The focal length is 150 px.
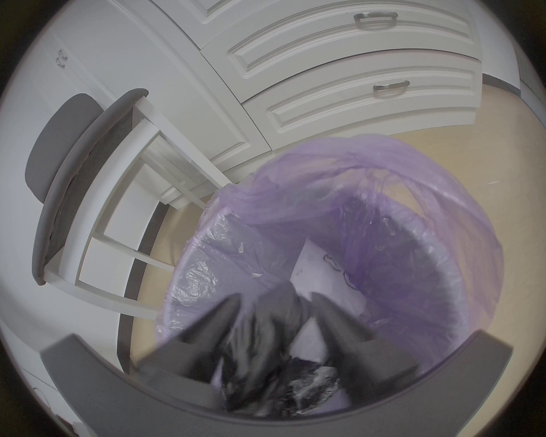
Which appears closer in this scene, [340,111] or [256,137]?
[340,111]

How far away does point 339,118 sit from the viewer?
348 mm

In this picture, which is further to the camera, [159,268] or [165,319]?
[159,268]

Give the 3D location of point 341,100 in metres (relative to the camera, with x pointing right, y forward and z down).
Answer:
(0.184, 0.305, -0.313)

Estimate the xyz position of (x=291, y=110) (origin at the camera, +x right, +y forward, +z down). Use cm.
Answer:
(5.3, 35.0, -29.8)

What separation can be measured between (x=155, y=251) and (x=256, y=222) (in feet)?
3.300

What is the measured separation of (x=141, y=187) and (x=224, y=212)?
3.054ft

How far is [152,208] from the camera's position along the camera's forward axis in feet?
2.942

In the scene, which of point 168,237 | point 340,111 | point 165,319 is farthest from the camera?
point 168,237

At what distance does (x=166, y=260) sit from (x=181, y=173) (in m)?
0.455

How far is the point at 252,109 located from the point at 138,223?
40.98 inches

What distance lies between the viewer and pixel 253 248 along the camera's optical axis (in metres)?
0.164

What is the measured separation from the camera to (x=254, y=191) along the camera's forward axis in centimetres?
12.6

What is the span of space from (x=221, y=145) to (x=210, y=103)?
15.0 cm

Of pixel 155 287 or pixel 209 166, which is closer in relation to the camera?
pixel 209 166

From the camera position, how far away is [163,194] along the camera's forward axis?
2.420 ft

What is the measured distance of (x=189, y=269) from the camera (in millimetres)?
142

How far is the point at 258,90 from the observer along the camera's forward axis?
30.7cm

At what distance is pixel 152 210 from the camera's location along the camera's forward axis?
0.895 metres

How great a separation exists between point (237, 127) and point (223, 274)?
0.431m

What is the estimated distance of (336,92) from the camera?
0.287 m

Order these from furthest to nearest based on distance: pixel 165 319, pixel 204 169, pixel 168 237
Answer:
1. pixel 168 237
2. pixel 204 169
3. pixel 165 319

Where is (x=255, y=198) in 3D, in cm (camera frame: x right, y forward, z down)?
(-1.5, 12.9, -1.8)
